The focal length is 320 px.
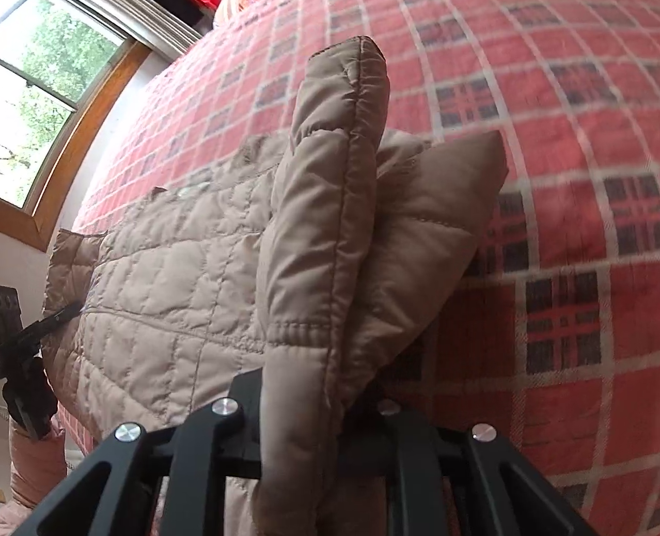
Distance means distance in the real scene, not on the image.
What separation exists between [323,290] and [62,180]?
1824mm

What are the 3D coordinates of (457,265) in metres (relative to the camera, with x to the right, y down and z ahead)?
(0.048, -0.001, 0.112)

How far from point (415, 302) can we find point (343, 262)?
0.097 feet

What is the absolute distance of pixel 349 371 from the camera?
0.091 meters

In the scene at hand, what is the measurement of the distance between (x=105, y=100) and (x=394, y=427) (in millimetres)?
2097

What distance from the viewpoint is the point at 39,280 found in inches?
44.28

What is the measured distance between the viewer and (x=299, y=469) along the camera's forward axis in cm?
7.6

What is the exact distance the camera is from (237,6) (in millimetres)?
1051

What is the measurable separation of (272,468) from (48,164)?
1910 mm

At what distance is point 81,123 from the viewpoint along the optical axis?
1.227 meters

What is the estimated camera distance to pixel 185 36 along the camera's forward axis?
1.565 m

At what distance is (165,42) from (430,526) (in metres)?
2.346

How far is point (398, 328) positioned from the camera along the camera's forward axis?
0.100 m

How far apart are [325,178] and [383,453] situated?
0.084 m

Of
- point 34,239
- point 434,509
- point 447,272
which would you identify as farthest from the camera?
point 34,239

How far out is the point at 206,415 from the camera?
3.37 inches

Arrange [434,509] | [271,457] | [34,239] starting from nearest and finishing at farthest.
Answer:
[434,509], [271,457], [34,239]

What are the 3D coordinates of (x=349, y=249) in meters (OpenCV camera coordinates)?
(0.006, -0.006, 0.094)

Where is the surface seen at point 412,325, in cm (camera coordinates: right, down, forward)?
(2.8, 1.9, 10.3)

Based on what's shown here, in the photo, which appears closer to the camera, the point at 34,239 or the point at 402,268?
the point at 402,268

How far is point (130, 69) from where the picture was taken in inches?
56.31

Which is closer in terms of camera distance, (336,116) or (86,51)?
(336,116)
